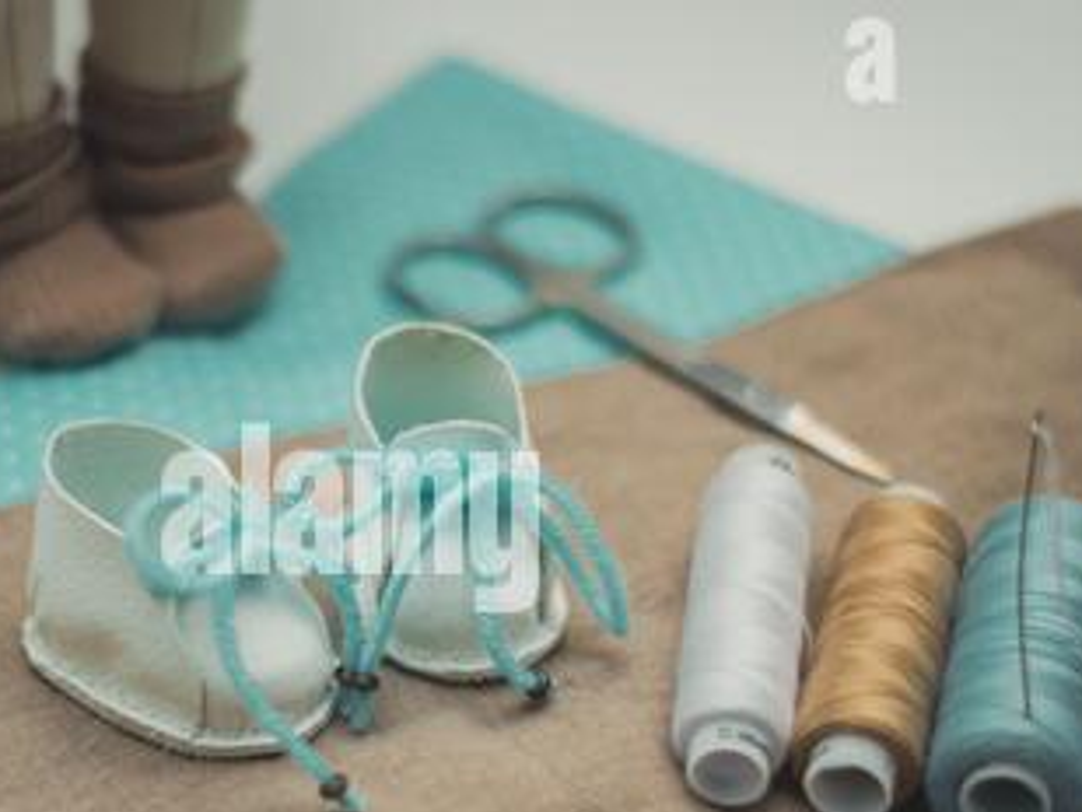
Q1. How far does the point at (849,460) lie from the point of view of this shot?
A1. roughly 55.1 centimeters

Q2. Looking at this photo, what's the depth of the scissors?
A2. roughly 58.9 centimeters

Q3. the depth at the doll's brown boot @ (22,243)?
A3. roughly 59.5 centimeters

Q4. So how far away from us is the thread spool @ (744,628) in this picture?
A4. roughly 49.2 centimeters

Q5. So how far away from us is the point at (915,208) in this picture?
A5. roughly 65.7 centimeters

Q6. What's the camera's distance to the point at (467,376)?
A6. roughly 51.8 centimeters

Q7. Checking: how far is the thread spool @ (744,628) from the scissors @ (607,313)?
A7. roughly 11.1 centimeters

